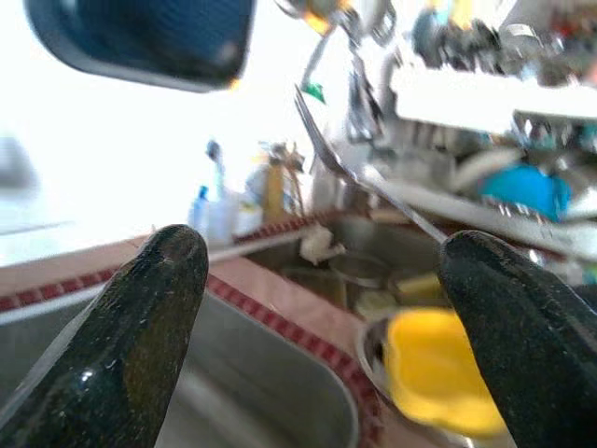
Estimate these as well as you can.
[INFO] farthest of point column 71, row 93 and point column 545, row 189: point column 545, row 189
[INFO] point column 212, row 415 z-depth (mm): 443
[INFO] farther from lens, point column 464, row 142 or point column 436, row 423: point column 464, row 142
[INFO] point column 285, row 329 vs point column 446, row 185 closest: point column 285, row 329
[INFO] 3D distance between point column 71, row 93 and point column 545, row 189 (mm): 718
